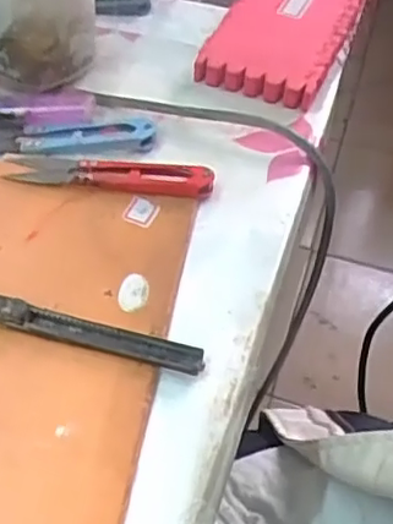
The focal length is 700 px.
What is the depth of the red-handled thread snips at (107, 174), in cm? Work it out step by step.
Edges: (7, 161), (214, 179)
Physical size ≈ 10.1 cm
Size in pixels = √((214 − 7)² + (179 − 161)²) = 208 px
Depth = focal length × physical size / size in pixels = 700 × 10.1 / 208 = 34.0 cm
